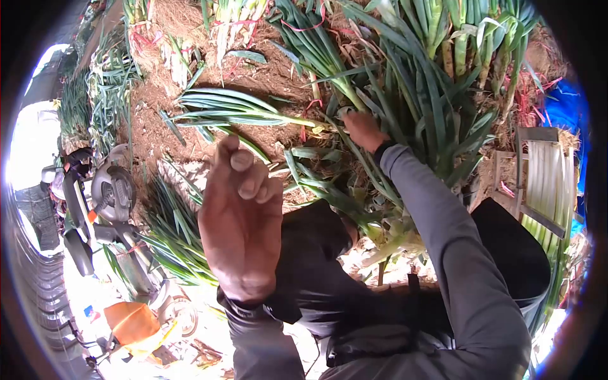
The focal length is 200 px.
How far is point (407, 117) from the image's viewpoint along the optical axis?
456 millimetres

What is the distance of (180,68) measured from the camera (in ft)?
1.970

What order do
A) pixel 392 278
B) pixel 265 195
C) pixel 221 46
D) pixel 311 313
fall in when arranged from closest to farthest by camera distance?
pixel 265 195 → pixel 311 313 → pixel 221 46 → pixel 392 278

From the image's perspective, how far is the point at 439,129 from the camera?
0.386 metres

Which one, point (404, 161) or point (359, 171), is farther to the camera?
point (359, 171)

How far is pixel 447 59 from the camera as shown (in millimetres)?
343

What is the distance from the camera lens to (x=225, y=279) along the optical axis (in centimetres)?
16.7

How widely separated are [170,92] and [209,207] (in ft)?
3.011

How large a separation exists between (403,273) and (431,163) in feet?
1.529

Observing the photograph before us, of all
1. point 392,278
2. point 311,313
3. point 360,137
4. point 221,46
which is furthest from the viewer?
point 392,278

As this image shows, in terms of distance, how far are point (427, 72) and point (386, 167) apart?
1.013 ft

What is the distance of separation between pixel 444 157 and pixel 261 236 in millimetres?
477

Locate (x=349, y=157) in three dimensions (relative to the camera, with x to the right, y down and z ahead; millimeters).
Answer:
(143, -118, 572)

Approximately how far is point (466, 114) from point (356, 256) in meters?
0.635

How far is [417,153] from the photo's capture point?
43.7 cm

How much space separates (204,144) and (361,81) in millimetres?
652

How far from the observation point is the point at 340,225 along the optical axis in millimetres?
533

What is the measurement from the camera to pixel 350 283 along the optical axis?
40.9 centimetres

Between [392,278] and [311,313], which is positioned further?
[392,278]

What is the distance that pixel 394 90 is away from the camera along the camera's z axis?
45.7 centimetres

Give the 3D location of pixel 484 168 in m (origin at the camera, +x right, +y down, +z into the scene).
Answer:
(0.681, -0.102, 0.484)

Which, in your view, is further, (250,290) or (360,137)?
(360,137)

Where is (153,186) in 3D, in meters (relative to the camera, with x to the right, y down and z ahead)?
(-0.879, -0.056, 0.901)
